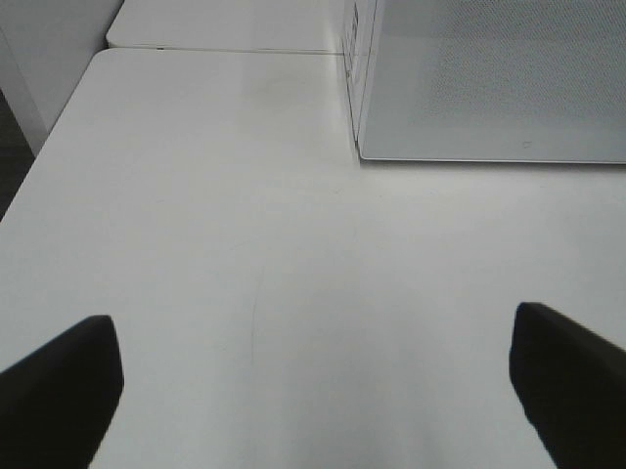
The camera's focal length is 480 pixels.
Which is farther out, the spot at x=170, y=159 or the spot at x=94, y=447?
That would be the spot at x=170, y=159.
I'm trying to tell which is farther from the camera, the spot at x=366, y=366 or the spot at x=250, y=247.
The spot at x=250, y=247.
Between the spot at x=574, y=162 and the spot at x=488, y=439, which is nearer the lens?
The spot at x=488, y=439 is nearer the lens.
Need depth of the spot at x=558, y=21 from the camera. (in millimeters) Roughly is fine.
427 mm or so.
How far off is the spot at x=558, y=21 from the spot at x=488, y=439? (in millimeters) Roughly is fine.
Around 351 mm.
Work out how far the spot at x=574, y=162 is from the spot at x=250, y=247. (in millimeters) Roughly is fine.
Close to 377 mm.
